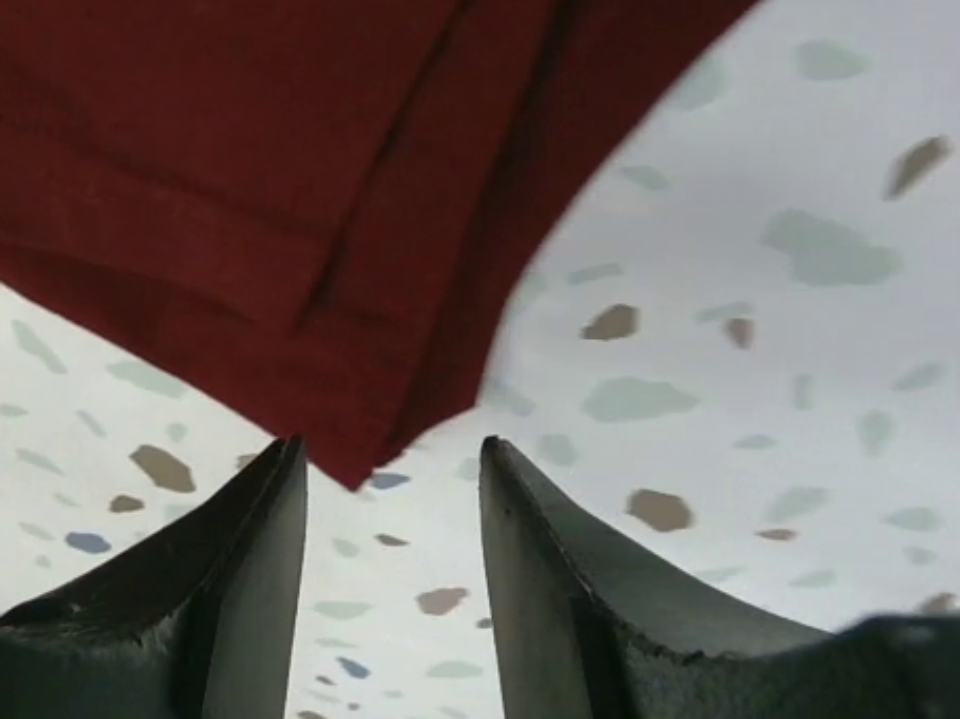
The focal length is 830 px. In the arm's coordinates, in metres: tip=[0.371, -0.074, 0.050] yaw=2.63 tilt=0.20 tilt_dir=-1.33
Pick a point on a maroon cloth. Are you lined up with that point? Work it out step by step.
Maroon cloth: pixel (262, 102)
Where the gripper would land: (408, 360)
Gap right in the picture ~ -0.027 m
Gap up in the picture ~ 0.049 m
Picture right, in the arm's axes = (cos(yaw), sin(yaw)) = (cos(2.63), sin(2.63)) = (-0.872, 0.490)
Picture up, in the arm's axes = (-sin(yaw), cos(yaw)) = (-0.490, -0.872)
Move = gap right * picture right + gap up * picture up = -0.027 * (-0.872, 0.490) + 0.049 * (-0.490, -0.872) = (0.000, -0.056) m
Goal = tip + move = (0.371, -0.074) + (0.000, -0.056) = (0.371, -0.130) m
Distance to move = sqrt(0.000**2 + (-0.056)**2) = 0.056 m
Lined up (within 0.02 m)? 0.056 >= 0.02, so no
